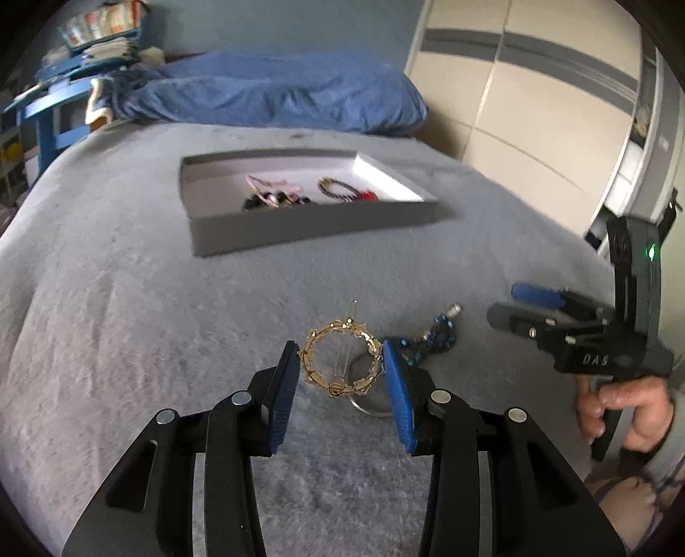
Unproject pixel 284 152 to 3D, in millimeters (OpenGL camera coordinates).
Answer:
(-87, 196, -355)

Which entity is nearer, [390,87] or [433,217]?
[433,217]

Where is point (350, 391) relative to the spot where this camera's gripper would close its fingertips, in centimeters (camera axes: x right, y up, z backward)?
(0.4, -1.8, 1.0)

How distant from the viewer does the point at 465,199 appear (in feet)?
1.606

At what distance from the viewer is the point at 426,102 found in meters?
1.552

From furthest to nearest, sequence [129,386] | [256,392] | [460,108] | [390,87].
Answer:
[460,108], [390,87], [129,386], [256,392]

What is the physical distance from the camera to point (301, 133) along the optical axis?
70.4cm

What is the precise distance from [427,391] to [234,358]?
0.350ft

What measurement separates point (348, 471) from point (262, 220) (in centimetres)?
18.5

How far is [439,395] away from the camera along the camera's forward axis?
77 millimetres

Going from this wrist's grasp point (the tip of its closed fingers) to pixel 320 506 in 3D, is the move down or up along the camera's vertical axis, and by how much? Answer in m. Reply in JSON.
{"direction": "down", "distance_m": 0.065}

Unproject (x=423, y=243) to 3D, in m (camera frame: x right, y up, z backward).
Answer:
(0.093, 0.045, -0.290)

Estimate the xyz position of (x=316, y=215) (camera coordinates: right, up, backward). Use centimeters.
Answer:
(-2.3, 6.0, -22.9)

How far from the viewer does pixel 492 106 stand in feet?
3.632

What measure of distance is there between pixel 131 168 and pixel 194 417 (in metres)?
0.475

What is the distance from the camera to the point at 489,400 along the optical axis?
0.474 feet

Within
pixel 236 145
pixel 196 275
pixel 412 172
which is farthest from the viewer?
pixel 412 172

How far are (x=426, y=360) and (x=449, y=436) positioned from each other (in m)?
0.109

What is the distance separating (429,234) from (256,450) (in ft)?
0.997

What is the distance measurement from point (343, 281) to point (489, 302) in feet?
0.482

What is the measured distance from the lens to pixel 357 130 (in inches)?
35.82

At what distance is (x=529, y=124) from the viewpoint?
0.941 meters

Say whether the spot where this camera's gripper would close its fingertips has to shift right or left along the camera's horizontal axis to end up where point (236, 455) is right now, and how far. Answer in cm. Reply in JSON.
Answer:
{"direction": "left", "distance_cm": 2.7}

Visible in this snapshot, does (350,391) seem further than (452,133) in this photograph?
No

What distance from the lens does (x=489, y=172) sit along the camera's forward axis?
1.281 m

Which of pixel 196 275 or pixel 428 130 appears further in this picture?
pixel 428 130

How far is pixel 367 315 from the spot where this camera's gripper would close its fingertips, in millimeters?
61
